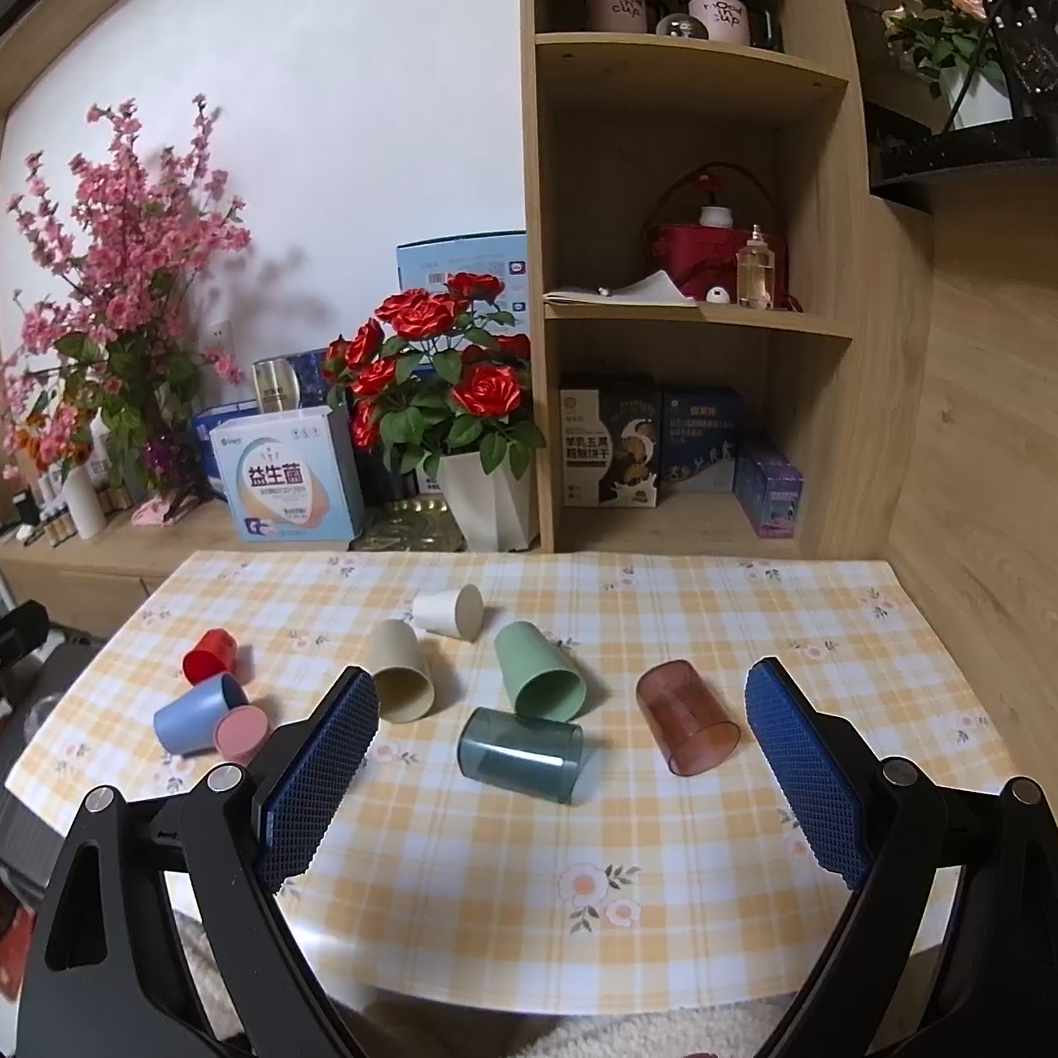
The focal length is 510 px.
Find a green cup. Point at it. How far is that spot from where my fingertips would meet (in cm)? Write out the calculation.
Where the fingertips would meet: pixel (562, 679), depth ≈ 12.9 cm
Green cup: pixel (526, 666), depth ≈ 44.7 cm
Forward = object depth − fingertip depth = 44.7 − 12.9 = 31.8 cm
Right of the fingertips ≈ -2.9 cm
Down from the fingertips ≈ 7.8 cm
Straight-line distance = √(forward² + right² + down²) = √(31.8² + (-2.9)² + 7.8²) = 32.9 cm
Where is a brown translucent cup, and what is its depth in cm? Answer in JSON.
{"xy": [694, 732], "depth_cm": 37.6}
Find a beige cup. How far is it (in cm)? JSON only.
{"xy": [395, 662], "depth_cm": 44.6}
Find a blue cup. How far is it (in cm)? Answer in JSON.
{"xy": [183, 725], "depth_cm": 37.9}
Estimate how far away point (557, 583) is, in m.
0.680
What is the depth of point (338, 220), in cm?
81.3
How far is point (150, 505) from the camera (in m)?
1.004
